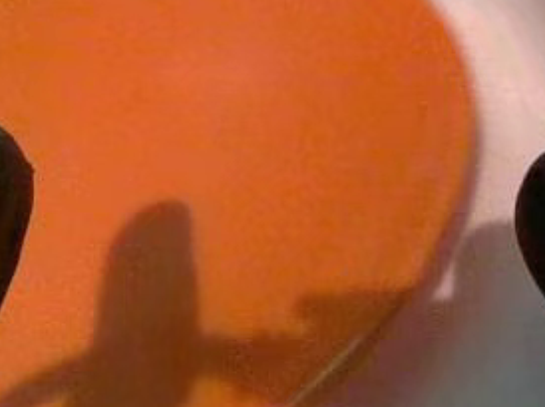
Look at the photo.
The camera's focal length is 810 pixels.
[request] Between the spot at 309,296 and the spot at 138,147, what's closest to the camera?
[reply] the spot at 309,296
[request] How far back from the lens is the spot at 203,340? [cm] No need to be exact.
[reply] approx. 13cm
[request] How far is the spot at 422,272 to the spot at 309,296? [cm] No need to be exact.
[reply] approx. 2cm
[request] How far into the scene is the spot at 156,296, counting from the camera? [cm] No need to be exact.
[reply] approx. 14cm
